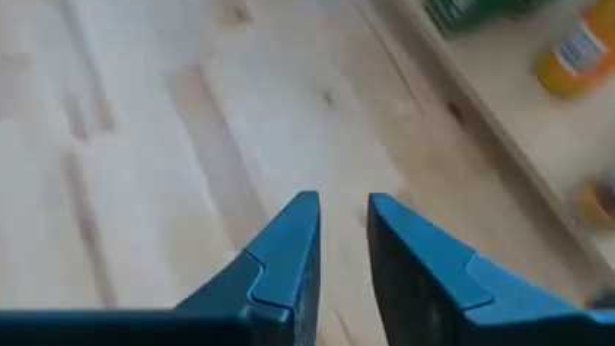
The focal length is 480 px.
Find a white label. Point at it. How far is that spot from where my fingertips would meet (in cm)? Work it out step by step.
Where the fingertips would meet: at (347, 212), depth: about 10.9 cm
White label: at (582, 50), depth: about 31.9 cm
Forward = object depth - fingertip depth = 31.9 - 10.9 = 21.0 cm
Right of the fingertips: about 17.9 cm
Down from the fingertips: about -7.4 cm
Distance = sqrt(forward^2 + right^2 + down^2) = sqrt(21.0^2 + 17.9^2 + (-7.4)^2) = 28.6 cm
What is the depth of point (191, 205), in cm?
32.9
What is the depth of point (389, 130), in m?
0.369
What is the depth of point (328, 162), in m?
0.353
